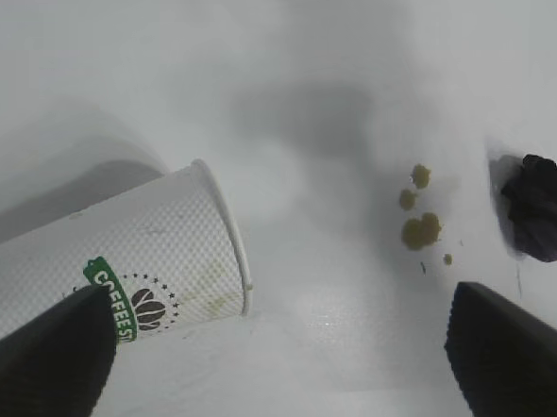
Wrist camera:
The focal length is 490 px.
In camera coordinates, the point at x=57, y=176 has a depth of 0.300m.
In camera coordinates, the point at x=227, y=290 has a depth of 0.229m.
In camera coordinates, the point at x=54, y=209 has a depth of 0.299m.
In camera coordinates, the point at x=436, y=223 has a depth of 0.345m.
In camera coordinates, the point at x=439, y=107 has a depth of 0.340m.
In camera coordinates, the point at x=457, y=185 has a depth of 0.348m.
